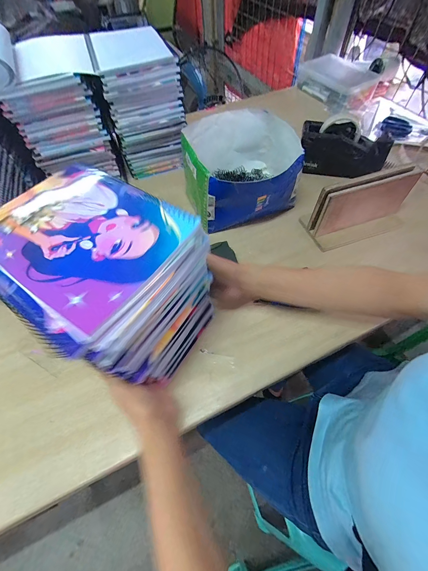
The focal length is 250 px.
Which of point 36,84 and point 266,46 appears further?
point 266,46

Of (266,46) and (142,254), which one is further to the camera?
(266,46)

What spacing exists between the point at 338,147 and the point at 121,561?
162.7 centimetres

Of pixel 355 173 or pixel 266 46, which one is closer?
pixel 355 173

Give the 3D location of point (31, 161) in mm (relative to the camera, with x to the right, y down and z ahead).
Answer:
(-395, -267, 534)

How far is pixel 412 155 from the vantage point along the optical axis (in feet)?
2.36

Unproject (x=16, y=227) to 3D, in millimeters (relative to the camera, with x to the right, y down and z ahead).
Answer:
(-199, -58, 248)

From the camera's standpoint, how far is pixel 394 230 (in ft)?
1.81

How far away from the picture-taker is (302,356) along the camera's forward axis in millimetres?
402

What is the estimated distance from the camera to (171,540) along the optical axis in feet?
0.78

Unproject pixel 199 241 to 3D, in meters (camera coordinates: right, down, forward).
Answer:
(-0.014, -0.044, 0.245)

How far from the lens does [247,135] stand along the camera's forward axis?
585 millimetres

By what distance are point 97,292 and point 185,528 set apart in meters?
0.25

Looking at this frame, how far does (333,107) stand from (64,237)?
1017 mm

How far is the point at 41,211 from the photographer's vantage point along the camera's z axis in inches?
10.25

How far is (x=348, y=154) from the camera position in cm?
61.0

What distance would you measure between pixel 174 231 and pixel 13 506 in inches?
15.56

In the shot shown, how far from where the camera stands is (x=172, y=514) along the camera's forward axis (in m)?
0.25

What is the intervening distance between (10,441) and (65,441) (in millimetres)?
81

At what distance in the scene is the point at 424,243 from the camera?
54.6cm

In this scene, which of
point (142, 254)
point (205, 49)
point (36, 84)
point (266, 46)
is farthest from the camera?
point (205, 49)

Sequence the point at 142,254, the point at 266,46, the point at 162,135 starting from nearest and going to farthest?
the point at 142,254, the point at 162,135, the point at 266,46

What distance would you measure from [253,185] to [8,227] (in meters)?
0.35
